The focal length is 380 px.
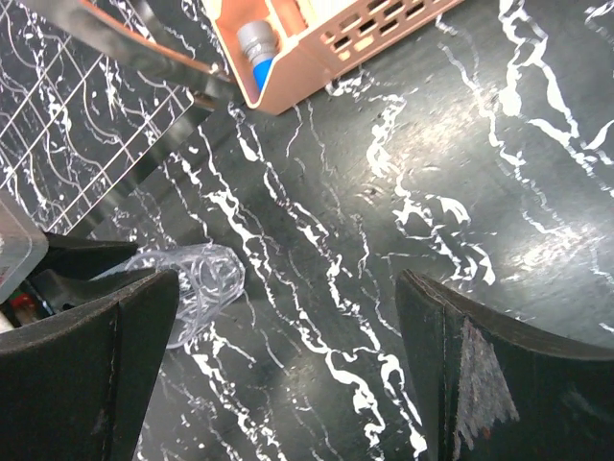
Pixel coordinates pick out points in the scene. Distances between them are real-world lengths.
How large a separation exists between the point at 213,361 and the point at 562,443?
0.40 meters

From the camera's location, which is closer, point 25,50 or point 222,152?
point 222,152

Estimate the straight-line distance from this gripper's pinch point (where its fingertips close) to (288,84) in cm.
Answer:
19.6

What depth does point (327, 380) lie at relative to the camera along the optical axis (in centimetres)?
36.7

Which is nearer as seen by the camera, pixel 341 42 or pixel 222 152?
pixel 341 42

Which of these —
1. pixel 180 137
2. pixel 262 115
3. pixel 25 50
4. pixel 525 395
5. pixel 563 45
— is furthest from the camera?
pixel 25 50

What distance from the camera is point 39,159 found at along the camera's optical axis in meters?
0.47

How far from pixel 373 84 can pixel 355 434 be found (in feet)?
1.06

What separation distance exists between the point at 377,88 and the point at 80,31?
212 millimetres

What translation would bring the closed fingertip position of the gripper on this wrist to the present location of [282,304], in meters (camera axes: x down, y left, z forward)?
(0.053, 0.017, 0.224)

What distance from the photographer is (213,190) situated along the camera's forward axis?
0.38 meters

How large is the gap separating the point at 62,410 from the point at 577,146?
0.33m

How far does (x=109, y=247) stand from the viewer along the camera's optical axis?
0.29 metres

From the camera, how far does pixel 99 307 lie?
0.323ft

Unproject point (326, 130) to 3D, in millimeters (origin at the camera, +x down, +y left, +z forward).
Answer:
(-91, -17, 333)

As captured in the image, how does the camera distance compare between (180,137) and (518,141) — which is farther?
(180,137)

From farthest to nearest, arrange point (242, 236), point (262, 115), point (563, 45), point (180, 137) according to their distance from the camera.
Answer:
point (242, 236), point (262, 115), point (180, 137), point (563, 45)

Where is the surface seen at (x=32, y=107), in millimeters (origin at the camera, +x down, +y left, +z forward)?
(-158, 343, 464)

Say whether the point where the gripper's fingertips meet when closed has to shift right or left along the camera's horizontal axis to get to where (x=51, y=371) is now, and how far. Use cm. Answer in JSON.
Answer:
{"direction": "left", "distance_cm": 4.1}

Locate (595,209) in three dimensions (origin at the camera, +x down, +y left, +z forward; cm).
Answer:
(-1.7, -20.7, 26.9)

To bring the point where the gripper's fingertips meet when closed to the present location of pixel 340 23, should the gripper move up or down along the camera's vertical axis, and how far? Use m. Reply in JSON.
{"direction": "up", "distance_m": 0.155}

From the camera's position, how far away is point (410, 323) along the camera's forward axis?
13.2cm

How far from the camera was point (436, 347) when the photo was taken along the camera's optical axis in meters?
0.11

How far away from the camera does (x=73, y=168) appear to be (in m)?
0.45

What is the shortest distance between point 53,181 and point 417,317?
504mm

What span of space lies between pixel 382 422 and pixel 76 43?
1.708 ft

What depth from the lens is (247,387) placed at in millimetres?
403
